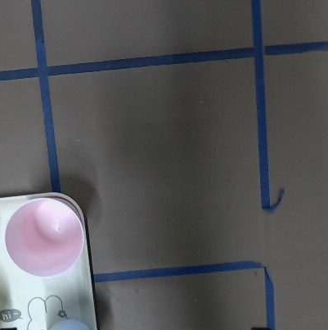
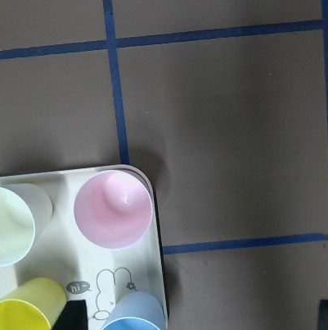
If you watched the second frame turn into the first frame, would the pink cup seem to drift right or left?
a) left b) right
a

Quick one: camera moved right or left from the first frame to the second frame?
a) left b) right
a

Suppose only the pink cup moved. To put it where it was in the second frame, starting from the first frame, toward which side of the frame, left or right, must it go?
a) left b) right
b

